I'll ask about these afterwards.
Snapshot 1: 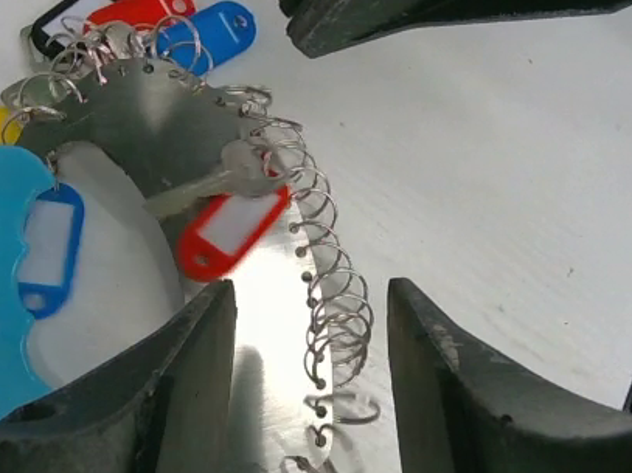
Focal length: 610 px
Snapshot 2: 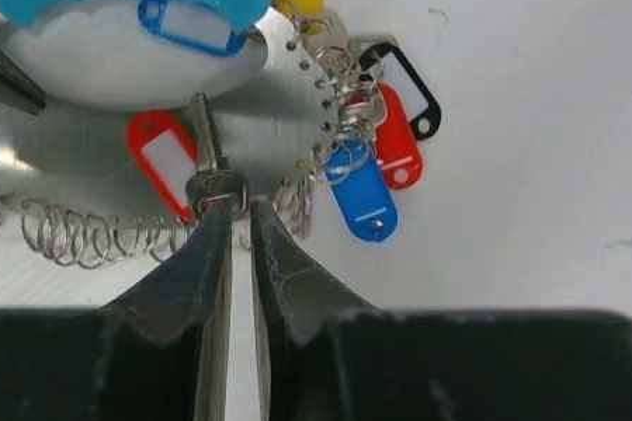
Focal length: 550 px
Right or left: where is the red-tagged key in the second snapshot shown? left
